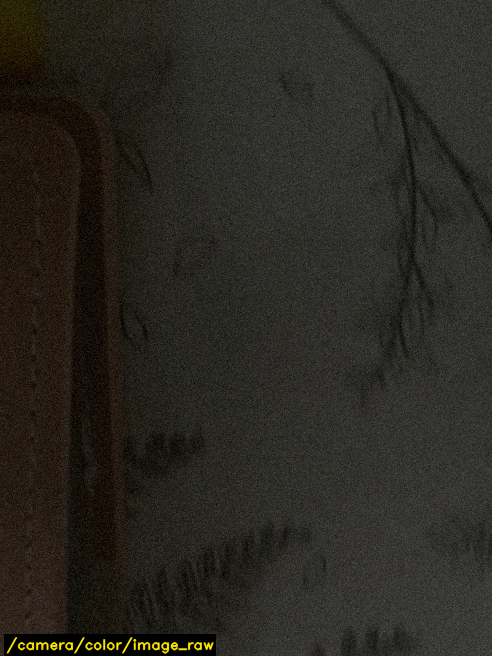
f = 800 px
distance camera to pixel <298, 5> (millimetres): 91
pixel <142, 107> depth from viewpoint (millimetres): 98
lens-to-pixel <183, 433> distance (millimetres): 103
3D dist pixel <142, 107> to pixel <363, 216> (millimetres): 29
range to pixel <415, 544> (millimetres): 96
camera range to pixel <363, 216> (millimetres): 92
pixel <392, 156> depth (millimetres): 90
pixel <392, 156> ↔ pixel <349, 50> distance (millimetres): 12
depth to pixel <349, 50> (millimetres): 90
